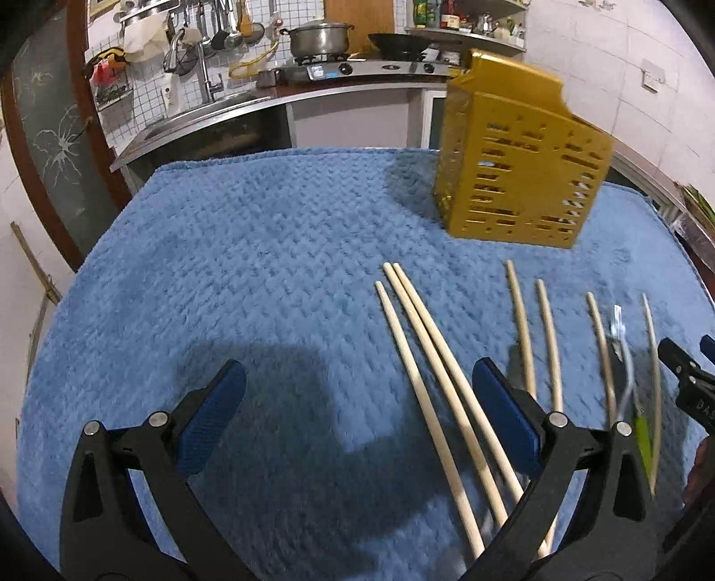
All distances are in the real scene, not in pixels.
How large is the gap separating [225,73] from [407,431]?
1.44 m

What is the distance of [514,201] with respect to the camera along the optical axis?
0.645ft

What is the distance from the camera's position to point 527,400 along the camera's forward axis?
74mm

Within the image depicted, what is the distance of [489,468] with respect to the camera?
0.11 m

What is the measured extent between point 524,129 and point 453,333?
0.16 metres

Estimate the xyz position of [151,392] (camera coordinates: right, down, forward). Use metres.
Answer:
(-0.142, 0.074, 0.140)

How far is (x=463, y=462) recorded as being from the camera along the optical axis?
116 millimetres

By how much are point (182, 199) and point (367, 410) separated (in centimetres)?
32.7

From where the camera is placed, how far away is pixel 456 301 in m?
0.19

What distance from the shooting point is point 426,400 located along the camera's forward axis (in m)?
0.14

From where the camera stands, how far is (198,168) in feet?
1.15

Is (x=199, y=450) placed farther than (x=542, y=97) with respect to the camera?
No

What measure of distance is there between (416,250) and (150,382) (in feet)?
0.75

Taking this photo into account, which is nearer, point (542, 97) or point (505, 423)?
point (505, 423)

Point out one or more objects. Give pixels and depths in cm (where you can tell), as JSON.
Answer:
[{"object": "blue textured towel", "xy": [267, 250], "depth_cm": 22.4}, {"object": "yellow slotted plastic utensil holder", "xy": [520, 172], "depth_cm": 17.5}, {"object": "steel pot", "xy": [320, 38]}]

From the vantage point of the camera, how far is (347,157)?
33.9 centimetres

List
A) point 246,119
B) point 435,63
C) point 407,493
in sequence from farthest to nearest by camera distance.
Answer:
point 435,63, point 246,119, point 407,493

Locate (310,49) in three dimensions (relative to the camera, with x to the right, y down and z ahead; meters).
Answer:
(-0.181, -0.911, 0.768)
